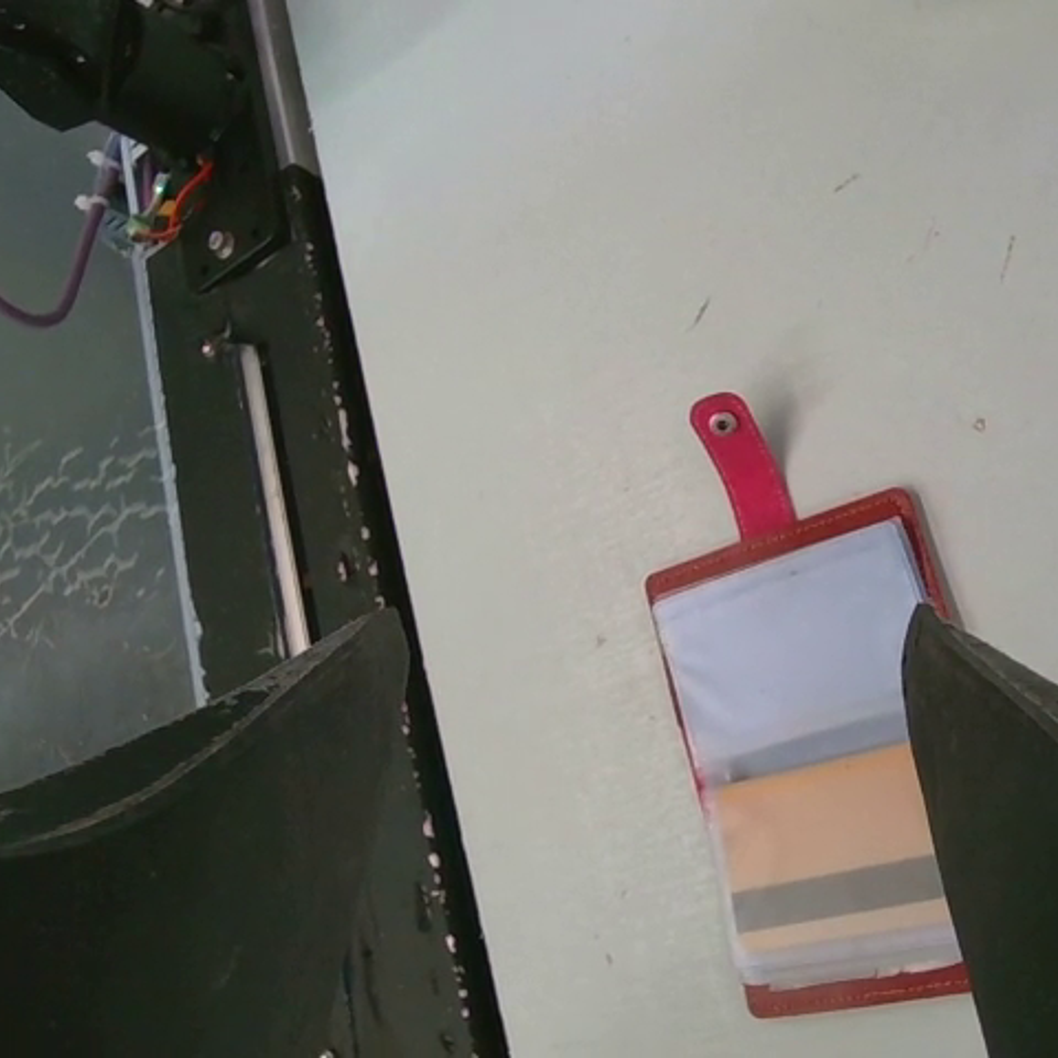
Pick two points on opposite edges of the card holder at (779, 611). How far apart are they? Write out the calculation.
Real size ≈ 19.7 cm
Edge pixels: (755, 425), (891, 1002)
Apparent size = √((891 - 755)² + (1002 - 425)²) = 593 px
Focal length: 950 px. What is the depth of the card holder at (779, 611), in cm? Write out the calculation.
Depth = focal length × real size / apparent size = 950 × 19.7 / 593 = 31.6 cm
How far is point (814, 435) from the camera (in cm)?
34.2
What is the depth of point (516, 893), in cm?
37.7
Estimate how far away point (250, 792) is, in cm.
9.1
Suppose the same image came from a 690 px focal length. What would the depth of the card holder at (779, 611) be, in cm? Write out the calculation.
Depth = focal length × real size / apparent size = 690 × 19.7 / 593 = 22.9 cm
